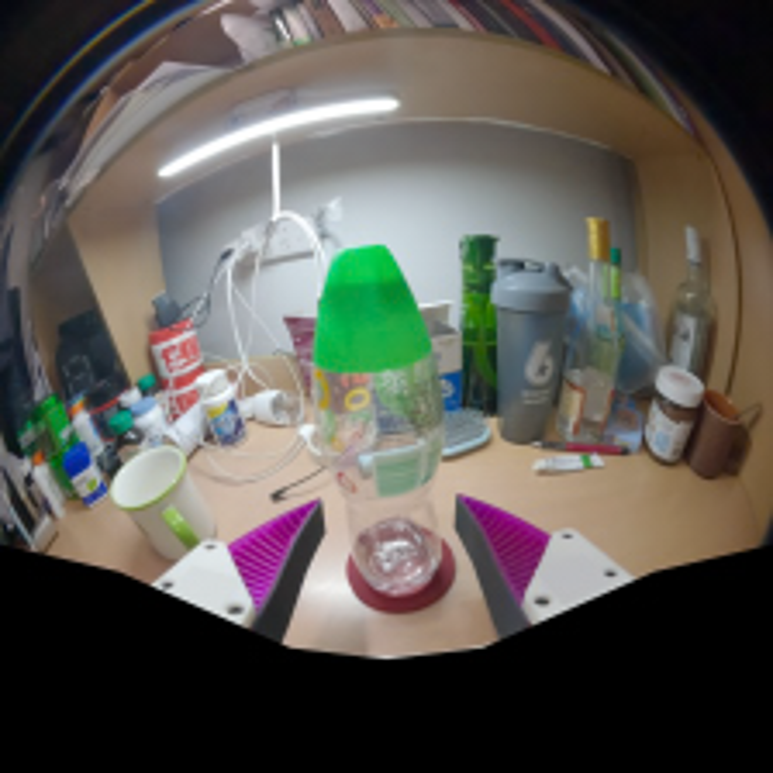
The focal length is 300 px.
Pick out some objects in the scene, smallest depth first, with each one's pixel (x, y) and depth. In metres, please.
- clear bottle with green cap: [377, 388], 0.121 m
- dark red coaster: [391, 605], 0.184 m
- white and green mug: [157, 488], 0.245 m
- gray shaker bottle: [533, 301], 0.265 m
- clear bottle with green cap: [609, 336], 0.270 m
- white tube: [557, 464], 0.300 m
- clear bottle with gold cap: [584, 398], 0.302 m
- green glass bottle: [477, 250], 0.343 m
- clear bottle with green cap: [146, 384], 0.419 m
- red canister: [174, 350], 0.429 m

